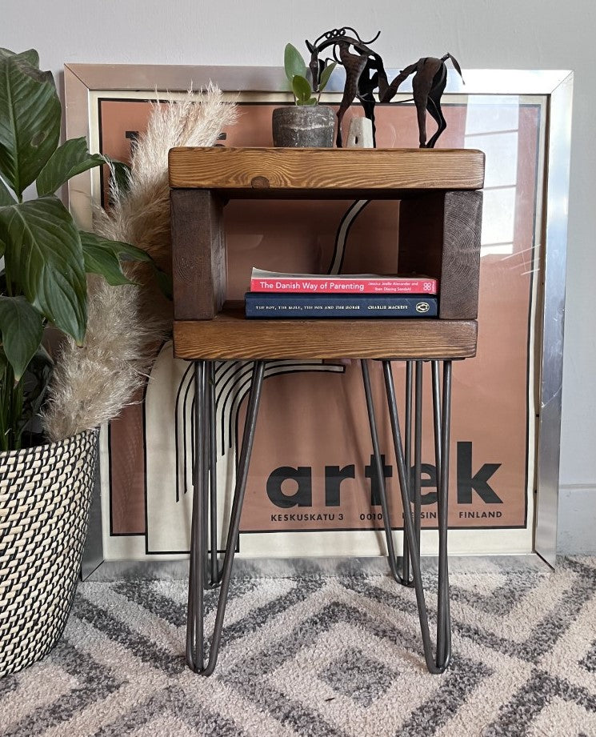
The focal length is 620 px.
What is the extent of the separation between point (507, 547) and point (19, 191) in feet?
3.76

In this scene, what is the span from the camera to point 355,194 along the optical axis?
107 cm

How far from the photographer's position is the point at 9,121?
87 cm

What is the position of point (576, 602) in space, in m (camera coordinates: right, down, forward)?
(0.53, 0.45, 1.18)

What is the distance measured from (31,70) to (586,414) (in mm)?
1221

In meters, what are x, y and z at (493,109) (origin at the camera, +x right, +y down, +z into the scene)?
(0.39, -0.51, 1.23)

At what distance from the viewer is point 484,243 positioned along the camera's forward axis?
1.26m

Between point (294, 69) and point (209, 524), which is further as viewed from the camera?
point (209, 524)

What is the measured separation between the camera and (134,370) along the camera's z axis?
1.03 metres

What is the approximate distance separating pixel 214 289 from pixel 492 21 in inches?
31.6

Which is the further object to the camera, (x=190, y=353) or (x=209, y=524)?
(x=209, y=524)

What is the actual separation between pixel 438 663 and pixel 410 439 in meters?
0.43

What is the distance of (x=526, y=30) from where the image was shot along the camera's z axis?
1.22 meters

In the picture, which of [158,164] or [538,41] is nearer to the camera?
[158,164]

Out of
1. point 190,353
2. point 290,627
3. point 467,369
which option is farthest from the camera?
point 467,369

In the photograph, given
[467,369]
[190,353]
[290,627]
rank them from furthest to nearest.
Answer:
[467,369], [290,627], [190,353]

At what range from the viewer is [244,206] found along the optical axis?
1229 mm

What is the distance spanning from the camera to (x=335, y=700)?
0.91 m

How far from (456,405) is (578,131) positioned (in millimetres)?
607

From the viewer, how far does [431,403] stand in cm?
130

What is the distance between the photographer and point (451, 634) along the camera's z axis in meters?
1.07

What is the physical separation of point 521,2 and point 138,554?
1.35 meters

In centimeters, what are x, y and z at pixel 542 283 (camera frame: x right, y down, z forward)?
(50, -17, 127)
